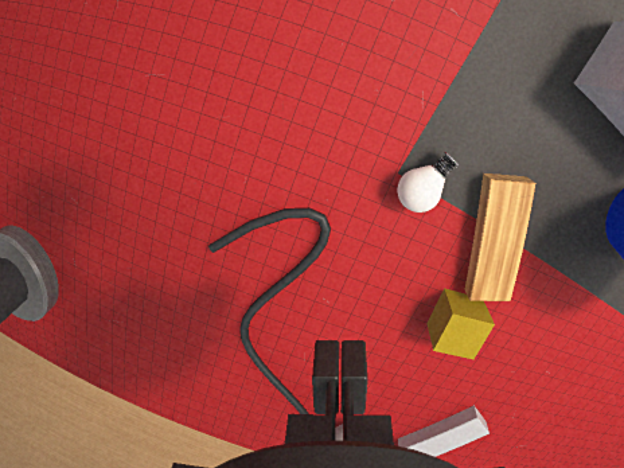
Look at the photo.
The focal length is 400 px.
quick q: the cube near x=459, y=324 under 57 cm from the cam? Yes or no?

yes

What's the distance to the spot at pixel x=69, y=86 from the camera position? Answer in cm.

23.4

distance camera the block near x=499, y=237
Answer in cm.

22.7

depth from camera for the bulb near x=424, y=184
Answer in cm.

21.2

